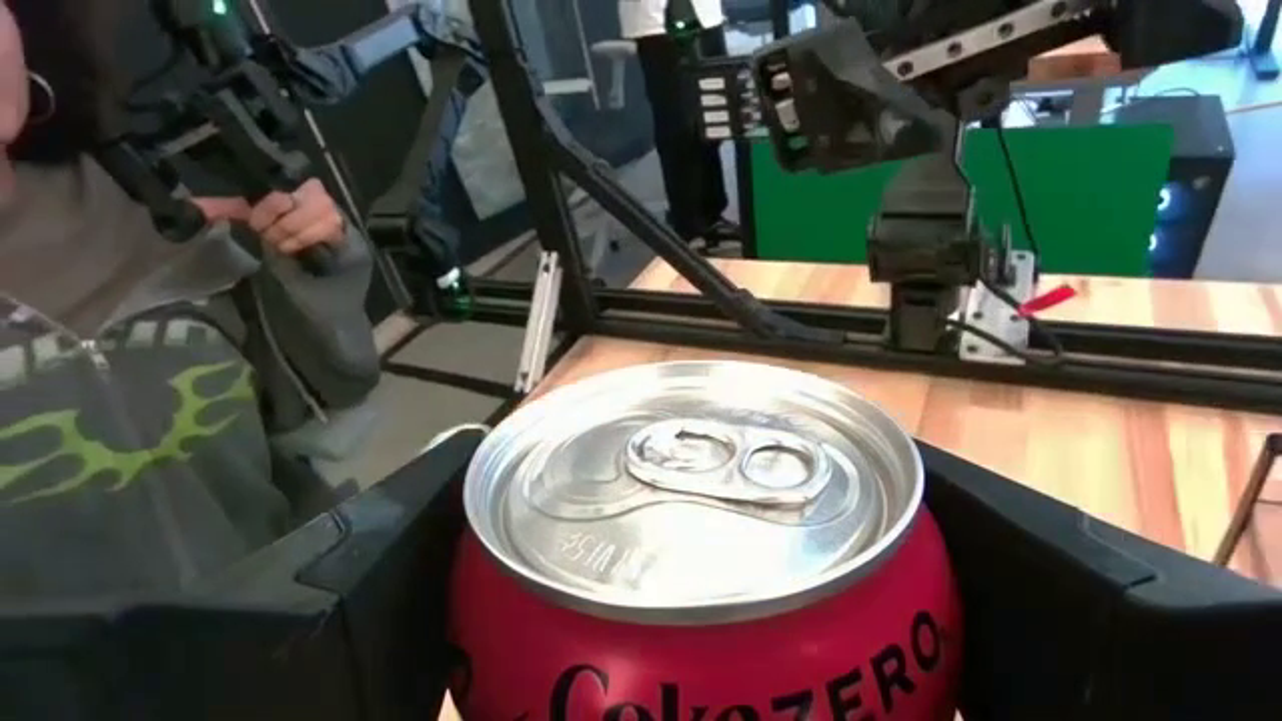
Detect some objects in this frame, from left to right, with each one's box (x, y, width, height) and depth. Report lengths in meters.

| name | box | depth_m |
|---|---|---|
| green screen panel | [751, 126, 423, 150] | 1.307 |
| black computer tower | [1116, 96, 120, 182] | 1.484 |

